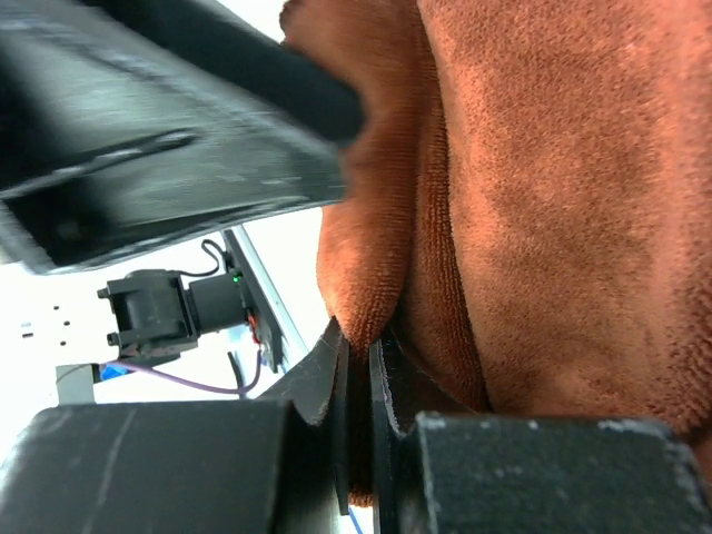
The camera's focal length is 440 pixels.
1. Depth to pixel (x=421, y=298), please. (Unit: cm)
I'd estimate 12.6 centimeters.
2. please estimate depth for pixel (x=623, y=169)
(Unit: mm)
It's roughly 83 millimeters from the lens.
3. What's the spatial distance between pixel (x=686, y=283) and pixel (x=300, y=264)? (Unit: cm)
Close to 27.2 centimeters.
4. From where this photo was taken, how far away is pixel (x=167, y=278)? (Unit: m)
It's roughly 0.457 meters from the lens.
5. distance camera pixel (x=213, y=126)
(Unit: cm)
9.6 centimeters or so.
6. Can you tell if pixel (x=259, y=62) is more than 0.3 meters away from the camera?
No
